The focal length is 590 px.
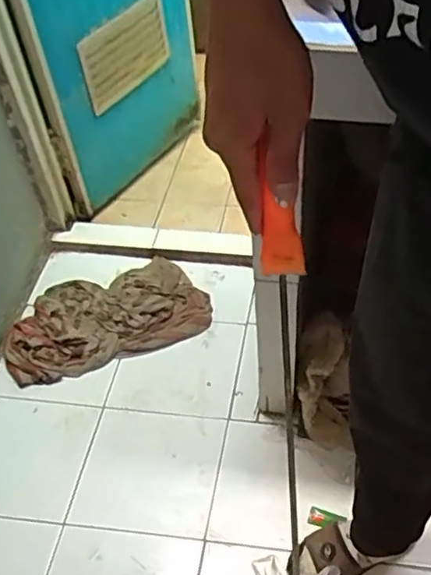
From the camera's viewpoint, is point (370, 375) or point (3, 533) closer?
point (370, 375)

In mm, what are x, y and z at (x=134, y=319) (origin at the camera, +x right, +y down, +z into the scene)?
(-204, 98, 1562)

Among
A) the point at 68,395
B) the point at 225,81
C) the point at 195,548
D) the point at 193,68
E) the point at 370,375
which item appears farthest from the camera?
the point at 193,68

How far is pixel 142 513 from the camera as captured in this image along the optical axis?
1187 mm

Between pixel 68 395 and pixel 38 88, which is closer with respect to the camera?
pixel 68 395

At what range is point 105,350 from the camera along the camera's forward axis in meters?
1.499

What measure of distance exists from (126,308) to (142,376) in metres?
0.215

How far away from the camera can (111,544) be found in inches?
44.94

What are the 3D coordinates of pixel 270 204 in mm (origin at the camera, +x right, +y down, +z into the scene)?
(41, -55, 454)

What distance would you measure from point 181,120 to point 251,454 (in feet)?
4.348

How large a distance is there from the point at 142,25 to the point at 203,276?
2.508 ft

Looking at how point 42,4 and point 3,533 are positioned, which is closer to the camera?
point 3,533

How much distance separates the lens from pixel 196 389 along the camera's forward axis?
55.78 inches

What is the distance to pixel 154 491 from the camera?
1220 millimetres

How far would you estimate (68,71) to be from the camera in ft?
5.720

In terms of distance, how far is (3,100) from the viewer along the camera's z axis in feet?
5.336

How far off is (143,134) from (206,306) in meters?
0.685

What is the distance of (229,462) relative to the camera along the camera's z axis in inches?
49.55

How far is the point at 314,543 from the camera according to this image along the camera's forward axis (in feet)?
3.498

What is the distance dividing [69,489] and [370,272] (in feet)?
2.849

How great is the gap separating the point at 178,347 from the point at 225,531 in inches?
20.19

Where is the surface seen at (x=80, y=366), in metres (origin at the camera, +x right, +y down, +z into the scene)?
(-0.328, 0.208, 1.477)

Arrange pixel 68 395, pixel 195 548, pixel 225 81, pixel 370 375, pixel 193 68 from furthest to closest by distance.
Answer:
pixel 193 68 → pixel 68 395 → pixel 195 548 → pixel 370 375 → pixel 225 81
